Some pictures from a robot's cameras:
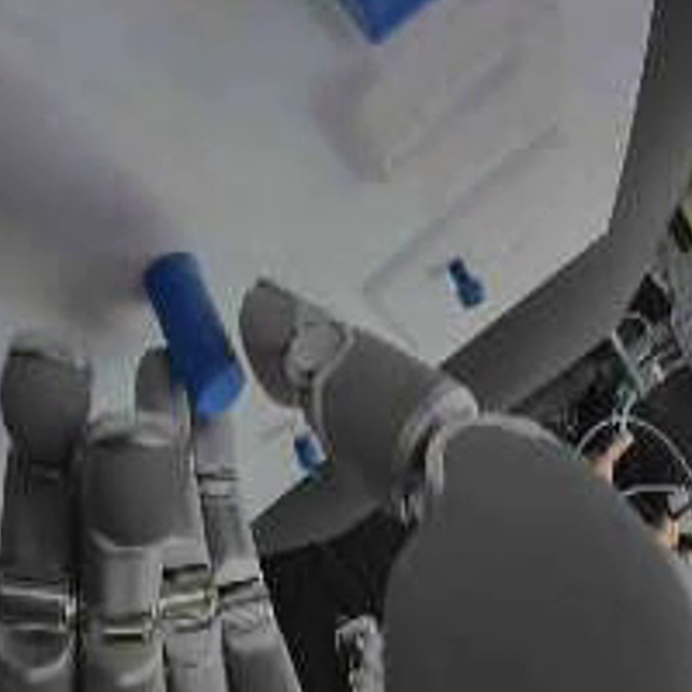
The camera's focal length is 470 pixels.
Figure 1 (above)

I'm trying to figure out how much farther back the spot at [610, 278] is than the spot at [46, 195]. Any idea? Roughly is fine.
37 centimeters
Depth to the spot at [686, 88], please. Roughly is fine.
24 centimeters
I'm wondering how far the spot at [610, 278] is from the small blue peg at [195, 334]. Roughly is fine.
48 centimeters
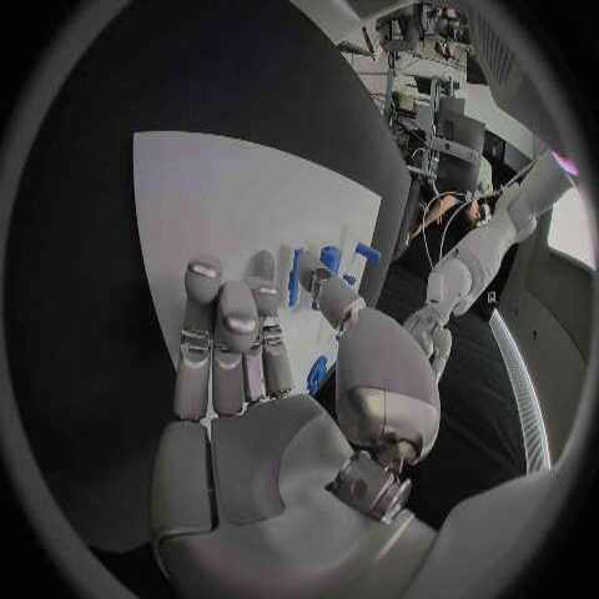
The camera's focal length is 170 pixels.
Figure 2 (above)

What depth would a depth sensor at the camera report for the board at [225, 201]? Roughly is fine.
10 centimeters
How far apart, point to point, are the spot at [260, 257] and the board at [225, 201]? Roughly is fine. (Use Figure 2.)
5 centimeters
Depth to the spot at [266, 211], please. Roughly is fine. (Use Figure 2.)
13 centimeters
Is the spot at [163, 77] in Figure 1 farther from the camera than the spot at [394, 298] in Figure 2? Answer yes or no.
no
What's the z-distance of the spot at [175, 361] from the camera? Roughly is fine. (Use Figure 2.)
12 centimeters
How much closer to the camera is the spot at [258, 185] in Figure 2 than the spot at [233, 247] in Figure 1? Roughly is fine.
4 centimeters
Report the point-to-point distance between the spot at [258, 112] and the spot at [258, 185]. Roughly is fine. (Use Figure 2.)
4 centimeters
